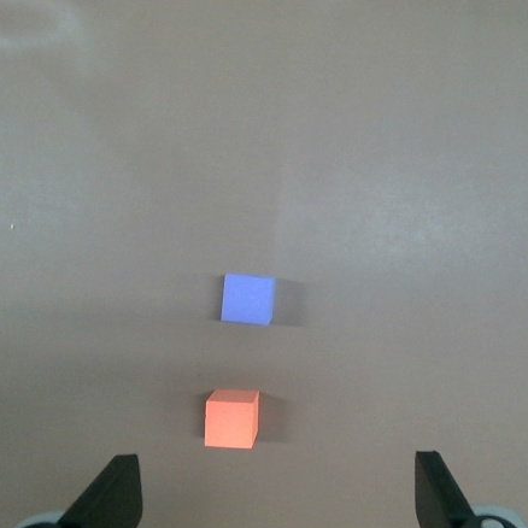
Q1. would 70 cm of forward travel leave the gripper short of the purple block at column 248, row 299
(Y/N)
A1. N.

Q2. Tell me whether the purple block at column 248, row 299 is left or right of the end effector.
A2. left

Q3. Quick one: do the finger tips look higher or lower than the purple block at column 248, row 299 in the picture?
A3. Lower.

